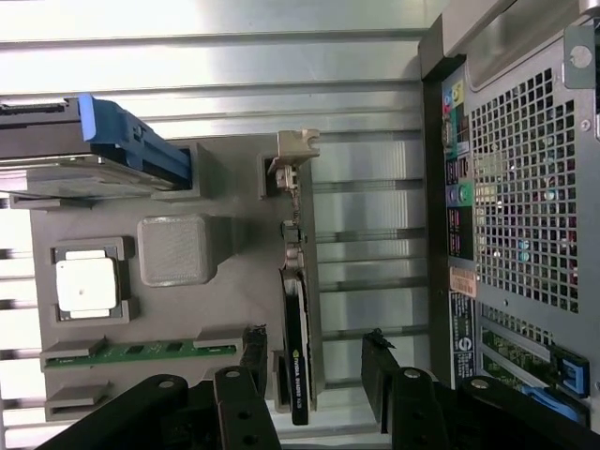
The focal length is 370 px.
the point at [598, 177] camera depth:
5.6 in
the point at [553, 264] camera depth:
6.7 in
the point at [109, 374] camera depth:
11.1 in
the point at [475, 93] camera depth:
9.0 in
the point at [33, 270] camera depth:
11.4 in
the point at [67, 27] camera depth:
11.2 in
